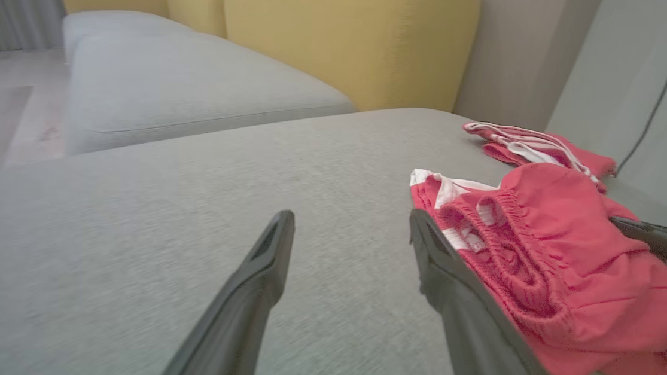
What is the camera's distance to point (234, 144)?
32.9 centimetres

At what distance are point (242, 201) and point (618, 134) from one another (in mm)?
893

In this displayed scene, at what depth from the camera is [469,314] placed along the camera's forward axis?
66mm

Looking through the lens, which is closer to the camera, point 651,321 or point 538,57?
point 651,321

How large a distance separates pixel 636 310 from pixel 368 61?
69.1cm

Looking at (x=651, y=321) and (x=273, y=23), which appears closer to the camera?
(x=651, y=321)

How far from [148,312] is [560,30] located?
897mm

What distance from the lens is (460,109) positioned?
0.854m

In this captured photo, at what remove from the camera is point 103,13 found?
180.0 centimetres

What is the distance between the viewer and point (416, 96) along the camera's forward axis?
733 mm

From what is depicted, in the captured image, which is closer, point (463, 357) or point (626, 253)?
point (463, 357)

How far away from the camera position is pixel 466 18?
2.295 ft

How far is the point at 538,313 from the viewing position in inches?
6.10

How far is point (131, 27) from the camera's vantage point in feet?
3.960

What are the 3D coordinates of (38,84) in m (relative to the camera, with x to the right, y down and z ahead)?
(-1.670, -0.587, 1.669)

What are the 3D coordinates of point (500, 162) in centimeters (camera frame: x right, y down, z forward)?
(21.0, -3.2, 35.5)

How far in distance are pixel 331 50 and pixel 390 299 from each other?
31.04 inches

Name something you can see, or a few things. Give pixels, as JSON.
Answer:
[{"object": "light floor", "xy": [3, 116]}]
